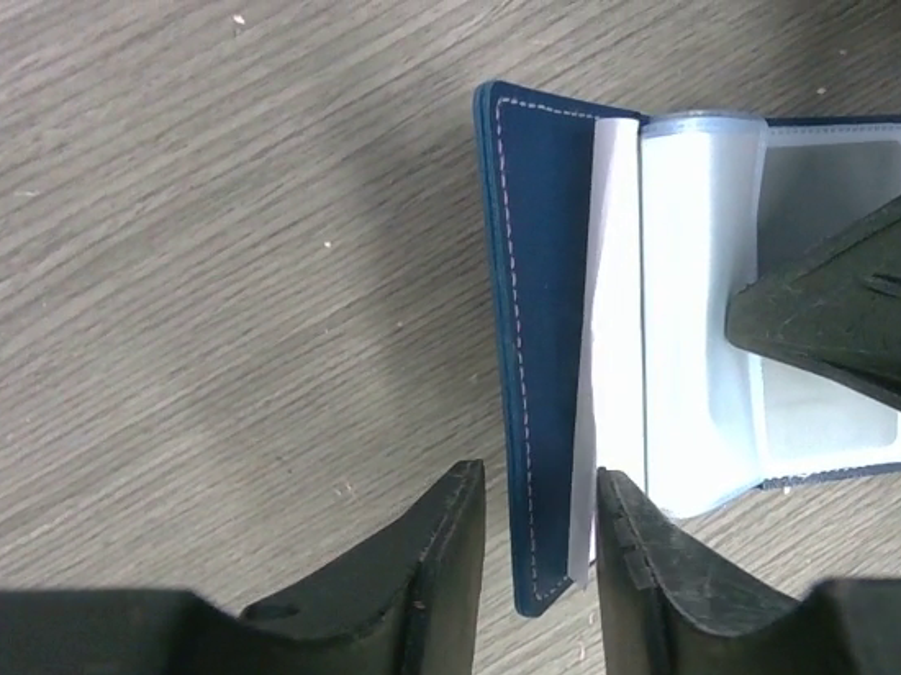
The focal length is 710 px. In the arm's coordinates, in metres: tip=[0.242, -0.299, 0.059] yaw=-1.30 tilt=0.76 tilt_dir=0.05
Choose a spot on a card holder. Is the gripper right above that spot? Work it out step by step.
Card holder: at (536, 123)
Where the gripper would land: (530, 478)
Offset right in the picture ≈ 0.000 m
Offset up in the picture ≈ 0.073 m
Picture right, in the arm's axes = (cos(yaw), sin(yaw)) = (cos(-1.30), sin(-1.30)) = (0.267, -0.964)
Picture up, in the arm's axes = (-sin(yaw), cos(yaw)) = (0.964, 0.267)
Move = offset right × picture right + offset up × picture up = 0.000 × (0.267, -0.964) + 0.073 × (0.964, 0.267) = (0.070, 0.019) m
Target = tip + move = (0.242, -0.299) + (0.070, 0.019) = (0.312, -0.280) m
Distance to move = √(0.070² + 0.019²) = 0.073 m
Lined up (within 0.02 m)? 0.073 ≥ 0.02, so no
